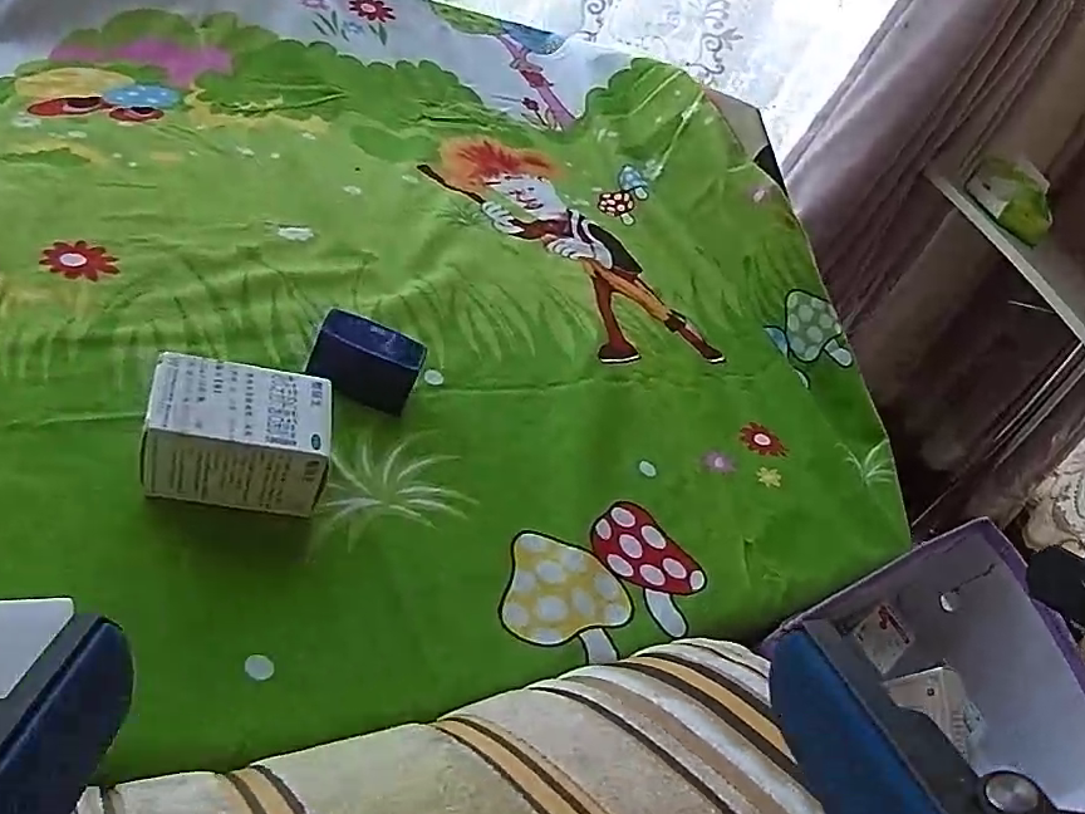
Prompt: Looking at the dark blue box at [373, 363] and the white box at [234, 437], which would measure shorter in length if you took a ruler to it?
Response: dark blue box

Prompt: To be centred horizontally in the shot, must the dark blue box at [373, 363] move to the right or to the left?
Response: right

Prompt: i want the white box at [234, 437] where the dark blue box at [373, 363] is. how far left/right, up/down and forward/back in camera terms? Answer in m. Roughly is fine. Positive means right and up and forward.
Response: [0.04, 0.03, 0.08]

